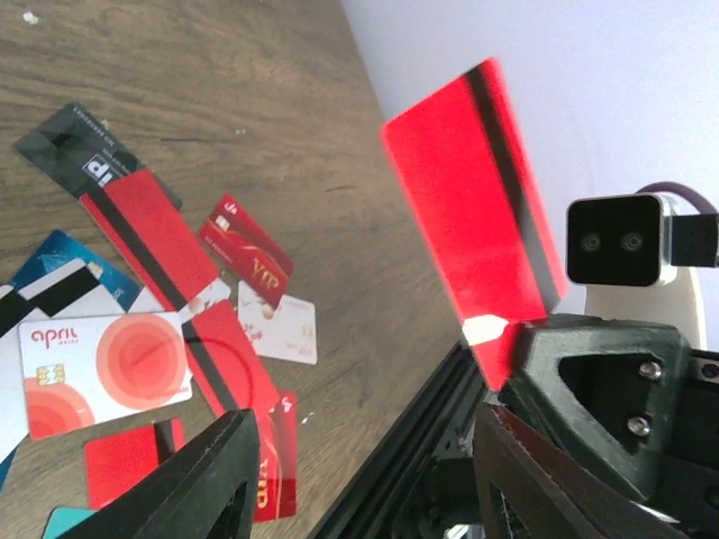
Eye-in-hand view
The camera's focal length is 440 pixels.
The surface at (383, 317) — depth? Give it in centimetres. ~49.5 centimetres
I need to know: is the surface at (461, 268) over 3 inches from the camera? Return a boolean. True
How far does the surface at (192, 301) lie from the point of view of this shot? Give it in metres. ~0.290 metres
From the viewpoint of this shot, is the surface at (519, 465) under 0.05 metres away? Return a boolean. False
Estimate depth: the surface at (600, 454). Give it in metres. ~0.145 metres
